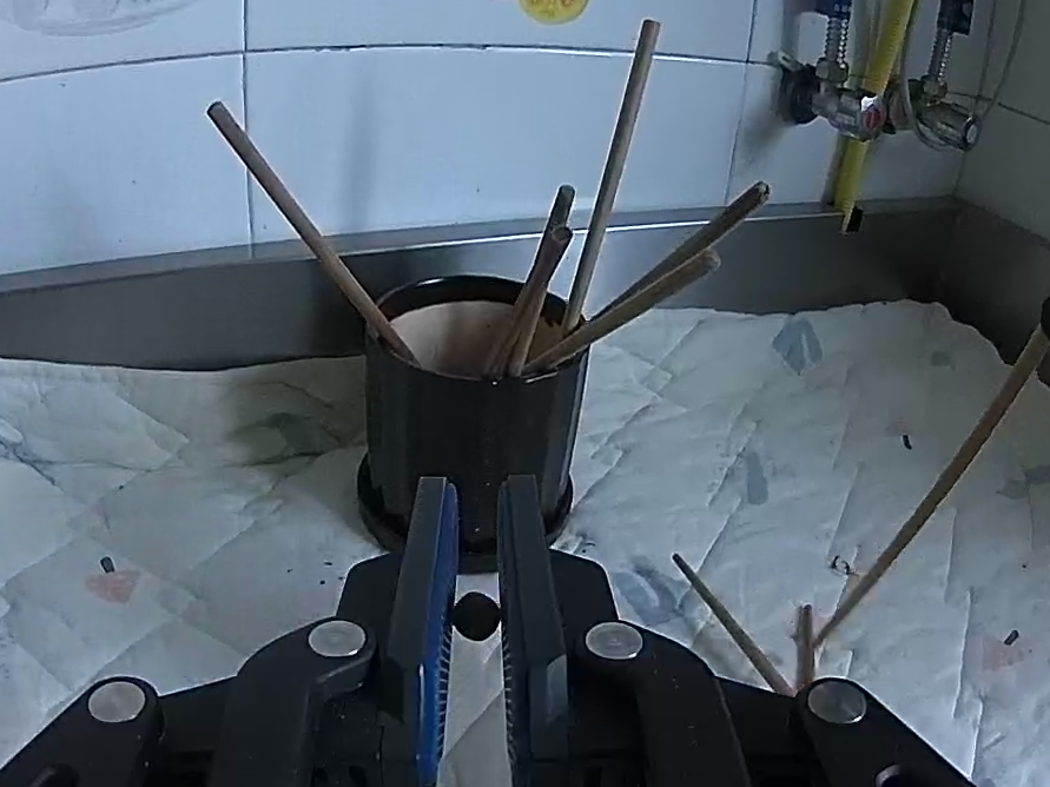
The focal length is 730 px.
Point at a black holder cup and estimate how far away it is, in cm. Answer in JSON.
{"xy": [433, 422], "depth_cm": 31.0}
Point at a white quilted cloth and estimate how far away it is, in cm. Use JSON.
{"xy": [105, 522], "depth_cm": 33.7}
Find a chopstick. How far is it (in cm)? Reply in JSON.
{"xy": [374, 310], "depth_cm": 31.0}
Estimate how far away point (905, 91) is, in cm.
50.2
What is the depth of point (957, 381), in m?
0.494
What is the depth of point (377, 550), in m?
0.348
